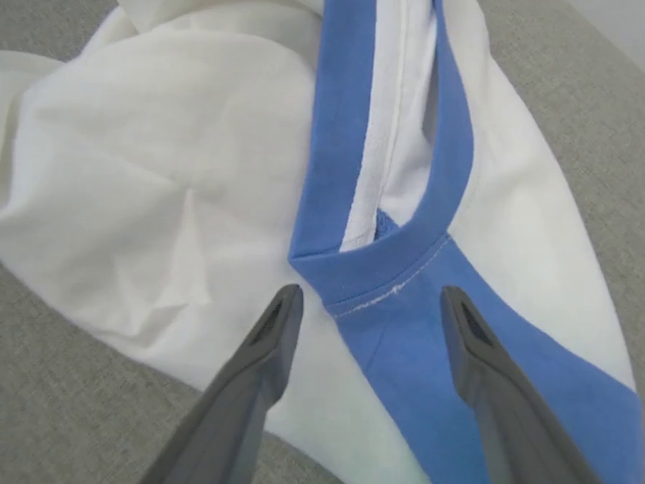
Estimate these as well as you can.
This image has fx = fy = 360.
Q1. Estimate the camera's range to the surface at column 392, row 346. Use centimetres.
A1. Approximately 11.7 cm.

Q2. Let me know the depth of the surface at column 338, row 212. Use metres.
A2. I'd estimate 0.118 m.

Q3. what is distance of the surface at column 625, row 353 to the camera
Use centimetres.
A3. That's 12.3 cm.

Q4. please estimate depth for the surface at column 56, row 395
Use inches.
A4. Roughly 4.6 in.

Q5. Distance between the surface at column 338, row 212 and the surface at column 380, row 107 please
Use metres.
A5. About 0.039 m, straight-line.

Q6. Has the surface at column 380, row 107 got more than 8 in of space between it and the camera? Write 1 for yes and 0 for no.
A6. 0

